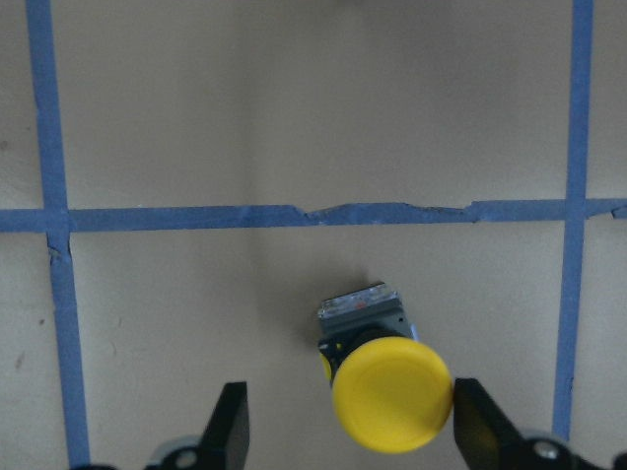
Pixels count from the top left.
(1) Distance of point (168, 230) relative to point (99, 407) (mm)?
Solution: Around 90 mm.
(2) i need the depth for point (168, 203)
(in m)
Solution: Around 0.201 m.
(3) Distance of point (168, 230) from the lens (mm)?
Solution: Around 203 mm.
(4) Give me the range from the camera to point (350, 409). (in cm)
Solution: Around 14.0 cm.
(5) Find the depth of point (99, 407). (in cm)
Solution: Around 21.2 cm.
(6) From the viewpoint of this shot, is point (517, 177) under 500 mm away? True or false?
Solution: True.
